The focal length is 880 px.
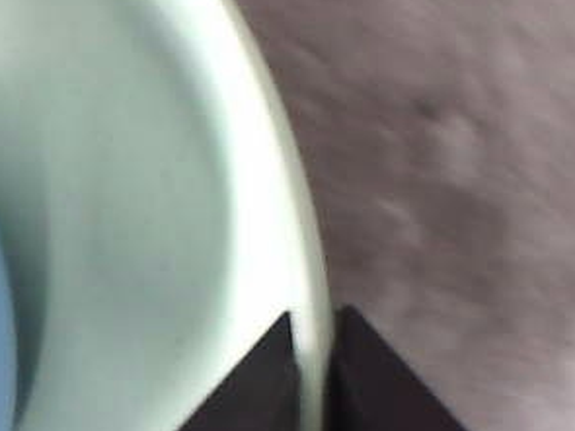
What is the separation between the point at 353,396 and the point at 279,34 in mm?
111

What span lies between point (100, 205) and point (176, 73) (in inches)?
1.11

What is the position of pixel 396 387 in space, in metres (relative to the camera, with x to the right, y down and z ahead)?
(0.012, 0.019, 0.099)

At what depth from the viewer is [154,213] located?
5.89 inches

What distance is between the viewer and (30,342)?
0.164 meters

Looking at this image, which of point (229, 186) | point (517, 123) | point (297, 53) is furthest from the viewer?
point (297, 53)

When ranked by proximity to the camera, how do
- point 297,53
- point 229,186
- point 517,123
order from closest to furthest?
1. point 229,186
2. point 517,123
3. point 297,53

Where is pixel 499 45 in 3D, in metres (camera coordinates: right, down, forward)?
(0.041, -0.033, 0.166)

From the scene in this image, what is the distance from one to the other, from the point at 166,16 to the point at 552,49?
7.2cm

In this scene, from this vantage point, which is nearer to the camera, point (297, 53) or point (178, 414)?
point (178, 414)

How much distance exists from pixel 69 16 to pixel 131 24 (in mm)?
15

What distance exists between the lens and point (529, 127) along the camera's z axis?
16.3cm

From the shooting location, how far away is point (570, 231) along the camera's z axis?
159 millimetres

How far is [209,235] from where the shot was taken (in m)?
0.144

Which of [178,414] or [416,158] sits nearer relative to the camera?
[178,414]

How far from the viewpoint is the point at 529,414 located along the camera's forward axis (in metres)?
0.162

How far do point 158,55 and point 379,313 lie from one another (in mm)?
68

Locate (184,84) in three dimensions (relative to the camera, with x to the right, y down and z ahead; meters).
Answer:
(-0.017, -0.022, 0.145)

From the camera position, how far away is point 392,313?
176 millimetres

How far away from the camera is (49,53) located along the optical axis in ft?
0.529

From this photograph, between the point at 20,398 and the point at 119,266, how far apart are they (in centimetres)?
3.3

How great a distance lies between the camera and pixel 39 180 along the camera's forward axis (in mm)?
164

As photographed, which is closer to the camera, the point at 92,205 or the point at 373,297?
the point at 92,205
